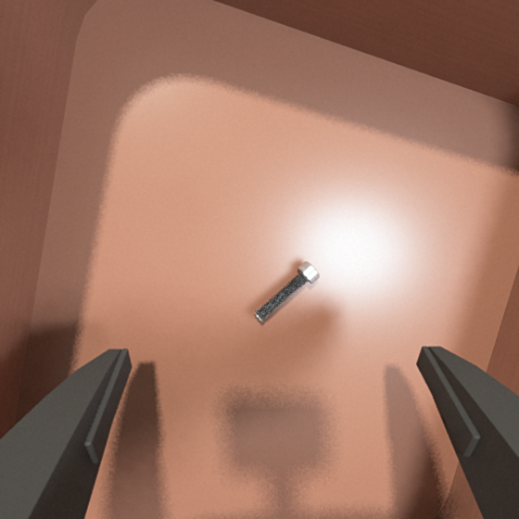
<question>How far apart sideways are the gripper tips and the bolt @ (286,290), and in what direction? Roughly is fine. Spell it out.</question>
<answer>Right seven millimetres</answer>
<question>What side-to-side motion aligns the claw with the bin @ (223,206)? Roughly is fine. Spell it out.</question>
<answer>Left nineteen millimetres</answer>
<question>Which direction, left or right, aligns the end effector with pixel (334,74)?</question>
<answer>Right</answer>
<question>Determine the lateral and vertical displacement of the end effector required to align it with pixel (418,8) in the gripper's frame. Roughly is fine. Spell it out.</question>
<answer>Right forty-six millimetres, up one hundred five millimetres</answer>
